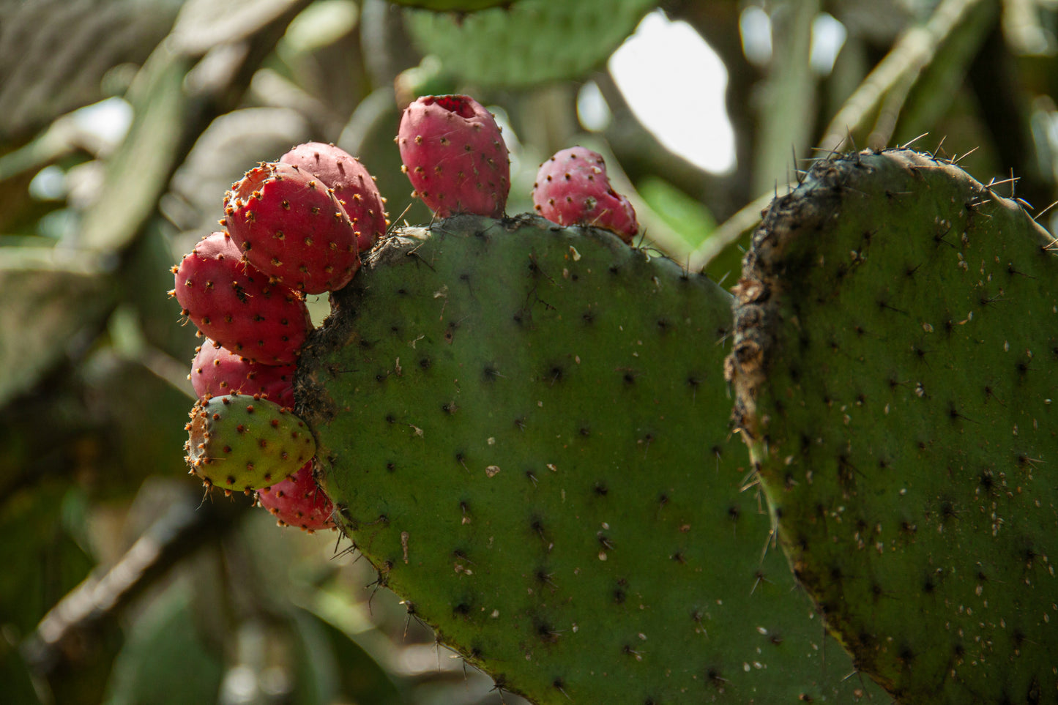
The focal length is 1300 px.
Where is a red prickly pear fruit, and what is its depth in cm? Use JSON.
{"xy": [292, 228], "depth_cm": 54.5}
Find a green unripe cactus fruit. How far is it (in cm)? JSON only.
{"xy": [245, 443], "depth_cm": 53.6}
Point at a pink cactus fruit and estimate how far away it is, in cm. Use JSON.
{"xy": [239, 304], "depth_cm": 56.4}
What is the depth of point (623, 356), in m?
0.612
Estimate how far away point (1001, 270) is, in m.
0.585
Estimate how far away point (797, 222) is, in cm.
51.2
